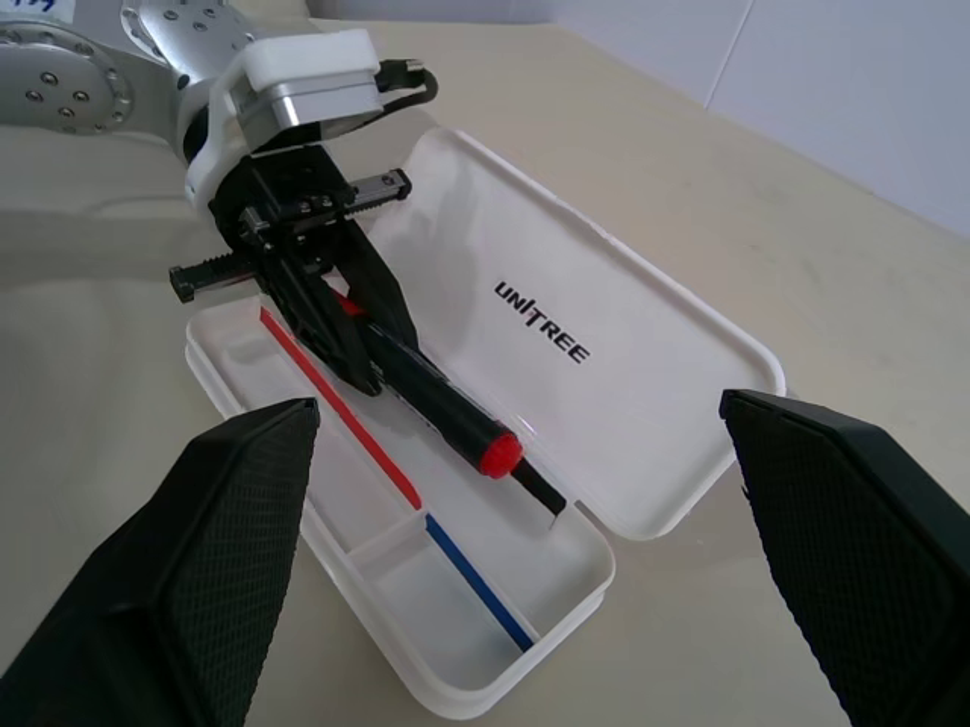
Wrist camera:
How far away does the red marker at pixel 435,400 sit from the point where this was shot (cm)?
24.3cm
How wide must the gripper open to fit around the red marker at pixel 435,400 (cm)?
1.8cm
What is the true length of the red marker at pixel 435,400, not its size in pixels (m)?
0.090m
